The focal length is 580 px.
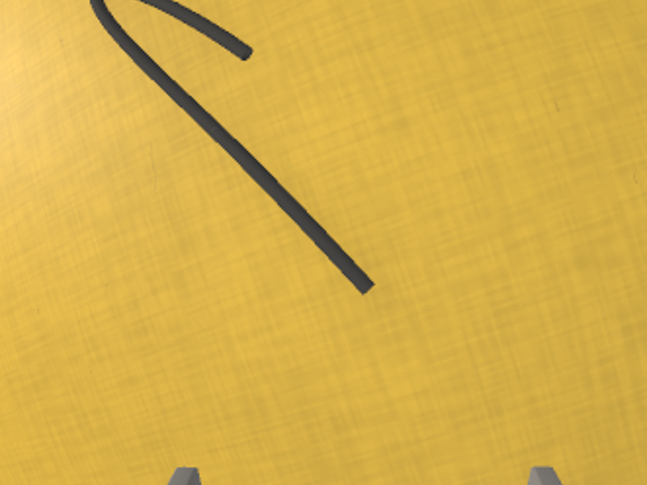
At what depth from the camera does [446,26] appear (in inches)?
7.23

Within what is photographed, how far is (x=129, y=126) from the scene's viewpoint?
212mm

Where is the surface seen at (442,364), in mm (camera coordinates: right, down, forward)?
(40, 41, 187)

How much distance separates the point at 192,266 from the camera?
0.207 meters

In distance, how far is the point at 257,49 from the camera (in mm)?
199

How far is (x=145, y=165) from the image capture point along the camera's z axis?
8.28 inches

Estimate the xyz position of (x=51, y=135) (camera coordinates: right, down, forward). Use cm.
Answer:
(-11.4, -4.6, 22.1)

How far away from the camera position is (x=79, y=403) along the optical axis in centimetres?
22.2

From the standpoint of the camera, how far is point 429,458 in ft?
0.619

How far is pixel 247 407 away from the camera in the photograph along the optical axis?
204 millimetres

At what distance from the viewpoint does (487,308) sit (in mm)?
183
